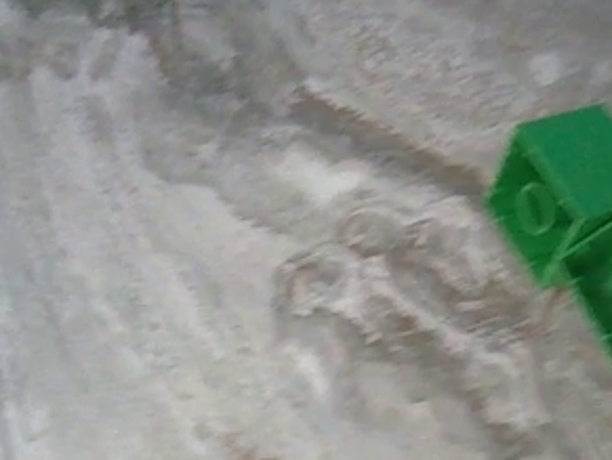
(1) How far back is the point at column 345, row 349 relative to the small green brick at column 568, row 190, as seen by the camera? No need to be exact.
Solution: 6 cm
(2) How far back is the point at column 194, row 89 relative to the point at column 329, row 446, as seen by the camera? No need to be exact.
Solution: 7 cm
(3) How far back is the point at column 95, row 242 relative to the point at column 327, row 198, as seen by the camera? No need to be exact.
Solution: 6 cm
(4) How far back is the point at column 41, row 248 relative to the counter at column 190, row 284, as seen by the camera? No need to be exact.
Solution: 5 cm
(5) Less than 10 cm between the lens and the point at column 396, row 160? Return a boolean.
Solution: false
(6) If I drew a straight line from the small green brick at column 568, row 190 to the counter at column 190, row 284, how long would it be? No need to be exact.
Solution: 15 cm
